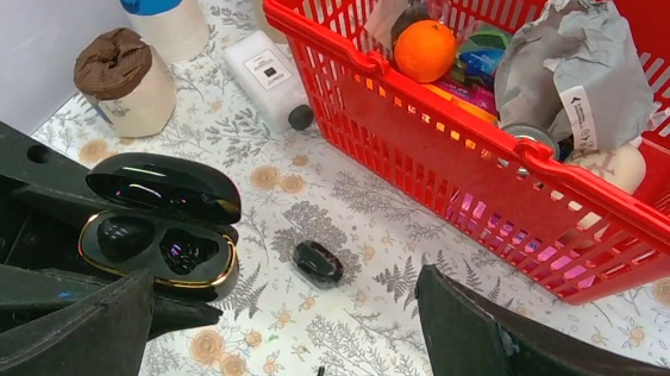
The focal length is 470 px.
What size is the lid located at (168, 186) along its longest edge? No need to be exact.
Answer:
2 inches
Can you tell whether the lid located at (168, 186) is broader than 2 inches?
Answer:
No
